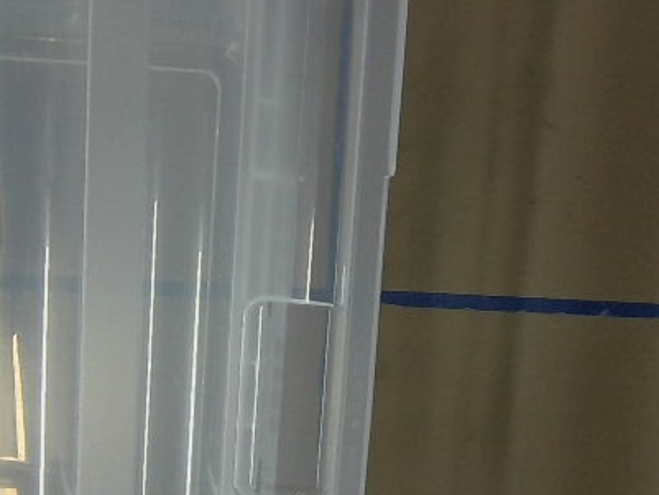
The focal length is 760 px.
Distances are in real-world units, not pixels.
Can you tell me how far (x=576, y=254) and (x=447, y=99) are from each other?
0.13 m

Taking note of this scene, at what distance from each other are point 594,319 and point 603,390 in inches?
1.91

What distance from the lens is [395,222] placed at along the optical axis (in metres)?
0.49

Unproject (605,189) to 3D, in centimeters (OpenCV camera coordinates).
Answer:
(17.7, -3.7, 49.3)

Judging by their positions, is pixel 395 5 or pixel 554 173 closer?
pixel 395 5

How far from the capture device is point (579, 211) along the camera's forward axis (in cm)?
49.4

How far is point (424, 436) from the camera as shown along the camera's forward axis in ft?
1.65

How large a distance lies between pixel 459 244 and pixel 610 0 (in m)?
0.18

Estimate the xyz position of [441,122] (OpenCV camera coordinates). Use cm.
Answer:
(7.0, -7.9, 48.7)

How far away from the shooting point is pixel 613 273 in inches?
19.61

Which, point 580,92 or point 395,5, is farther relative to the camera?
point 580,92

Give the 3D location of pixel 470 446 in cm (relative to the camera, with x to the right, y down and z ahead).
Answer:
(9.5, 13.3, 50.6)

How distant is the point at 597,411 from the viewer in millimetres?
506

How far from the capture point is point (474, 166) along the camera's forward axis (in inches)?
19.28

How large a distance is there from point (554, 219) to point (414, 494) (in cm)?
20.4

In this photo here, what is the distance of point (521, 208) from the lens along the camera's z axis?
49.3 centimetres

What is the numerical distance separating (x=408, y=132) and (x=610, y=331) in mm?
186

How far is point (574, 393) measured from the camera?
504mm

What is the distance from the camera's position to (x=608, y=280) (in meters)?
0.50

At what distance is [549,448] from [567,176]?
180mm
